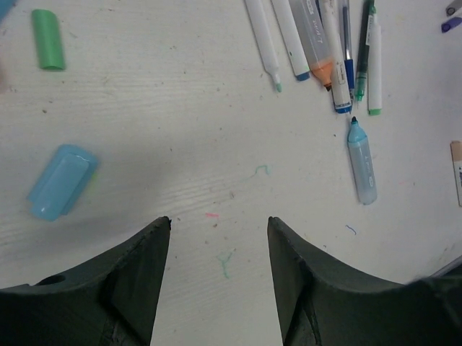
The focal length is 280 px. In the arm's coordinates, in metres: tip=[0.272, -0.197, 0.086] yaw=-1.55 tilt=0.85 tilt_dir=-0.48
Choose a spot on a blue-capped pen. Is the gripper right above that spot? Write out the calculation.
Blue-capped pen: pixel (351, 77)
Where the gripper would land: (175, 196)
Offset right in the picture ≈ 0.182 m
Offset up in the picture ≈ 0.107 m
Picture right, in the arm's axes = (cos(yaw), sin(yaw)) = (cos(-1.55), sin(-1.55)) = (0.021, -1.000)
Picture up, in the arm's axes = (-sin(yaw), cos(yaw)) = (1.000, 0.021)
Move = offset right × picture right + offset up × picture up = 0.182 × (0.021, -1.000) + 0.107 × (1.000, 0.021) = (0.111, -0.180) m
Target = tip + move = (0.272, -0.197) + (0.111, -0.180) = (0.383, -0.377) m
Distance to move = √(0.111² + (-0.180)²) = 0.211 m
Lined up (within 0.02 m)? 0.211 ≥ 0.02, so no
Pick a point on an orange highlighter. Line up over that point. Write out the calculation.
Orange highlighter: pixel (320, 58)
Where the gripper would land: (175, 196)
Offset right in the picture ≈ 0.132 m
Offset up in the picture ≈ 0.117 m
Picture right, in the arm's axes = (cos(yaw), sin(yaw)) = (cos(-1.55), sin(-1.55)) = (0.021, -1.000)
Picture up, in the arm's axes = (-sin(yaw), cos(yaw)) = (1.000, 0.021)
Move = offset right × picture right + offset up × picture up = 0.132 × (0.021, -1.000) + 0.117 × (1.000, 0.021) = (0.120, -0.130) m
Target = tip + move = (0.272, -0.197) + (0.120, -0.130) = (0.392, -0.327) m
Distance to move = √(0.120² + (-0.130)²) = 0.177 m
Lined up before moving (within 0.02 m)? 0.177 ≥ 0.02, so no
